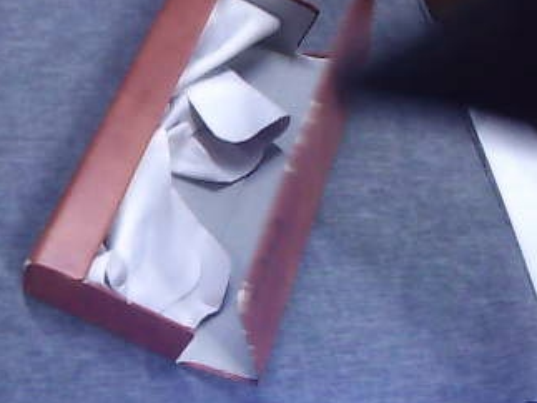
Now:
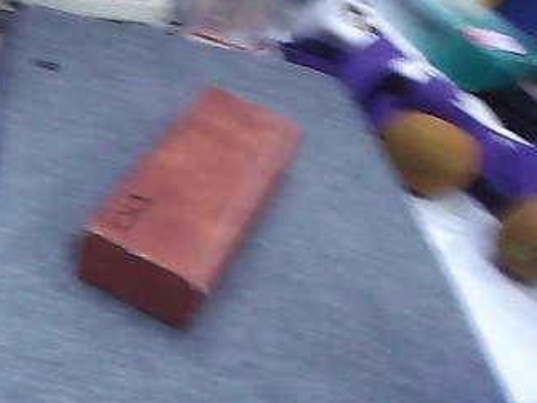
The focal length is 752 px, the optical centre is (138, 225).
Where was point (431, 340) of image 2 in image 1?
[474, 302]
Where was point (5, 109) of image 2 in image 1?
out of view
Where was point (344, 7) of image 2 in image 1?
out of view
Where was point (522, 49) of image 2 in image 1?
out of view
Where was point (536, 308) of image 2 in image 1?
out of view
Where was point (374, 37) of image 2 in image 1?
out of view
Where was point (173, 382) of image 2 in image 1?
out of view
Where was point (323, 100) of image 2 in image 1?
out of view
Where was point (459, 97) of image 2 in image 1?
out of view
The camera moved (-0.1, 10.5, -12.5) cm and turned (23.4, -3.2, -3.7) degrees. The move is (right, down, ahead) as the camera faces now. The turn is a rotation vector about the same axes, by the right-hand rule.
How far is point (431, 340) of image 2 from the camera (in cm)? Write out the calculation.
Match in image 1: (474, 302)
Lens distortion: small
Corrected for the turn = (474, 302) rotated by (-23.4, 3.2, 3.7) degrees = (564, 683)
Parallax in y = 683 - 340 = 343 px
Pixels from centre = 683 - 225 = 458 px
Depth = (focal length × move down - pixels from centre × move ahead) / parallax = (752 × 10.5 - 458 × (-12.5)) / 343 = (7896 - (-5725)) / 343 = 13621 / 343 = 39.7 cm
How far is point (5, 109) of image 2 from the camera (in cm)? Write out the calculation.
Match in image 1: out of view, so can't triangulate
Depth ≈ 44.9 cm
